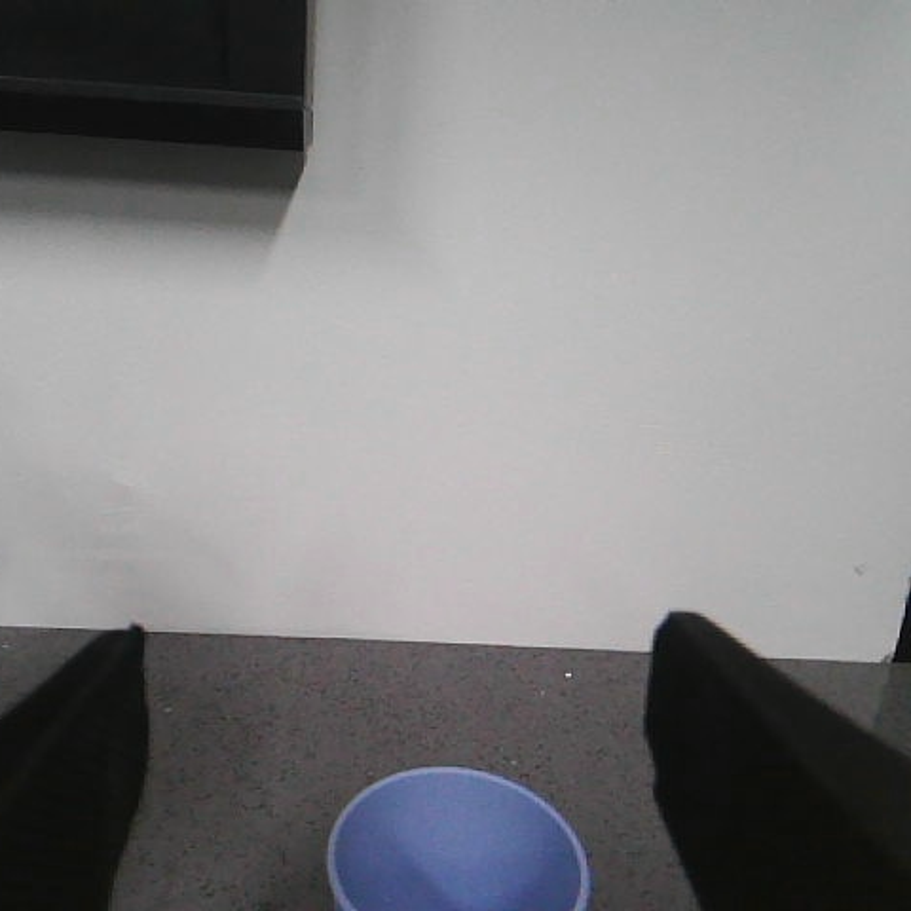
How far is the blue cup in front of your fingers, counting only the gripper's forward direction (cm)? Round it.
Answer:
16 cm forward.
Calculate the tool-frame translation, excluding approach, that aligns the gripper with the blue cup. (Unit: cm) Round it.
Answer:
It needs 2 cm right and 18 cm down.
